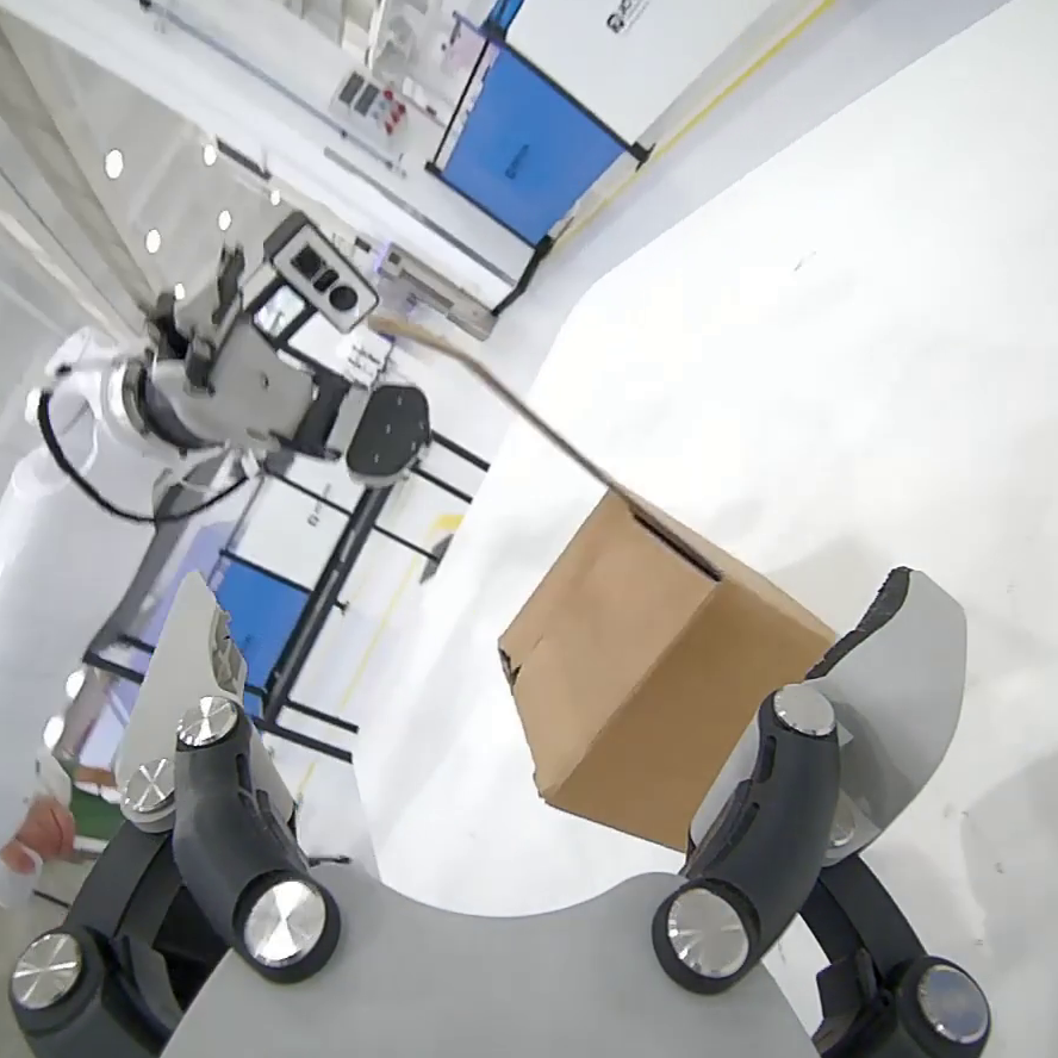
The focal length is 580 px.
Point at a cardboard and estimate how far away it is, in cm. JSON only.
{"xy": [658, 668], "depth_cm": 14.6}
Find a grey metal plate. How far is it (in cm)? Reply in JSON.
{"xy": [520, 1049], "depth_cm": 5.0}
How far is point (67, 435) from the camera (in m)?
0.342
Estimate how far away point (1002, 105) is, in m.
0.222
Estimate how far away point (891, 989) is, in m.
0.067
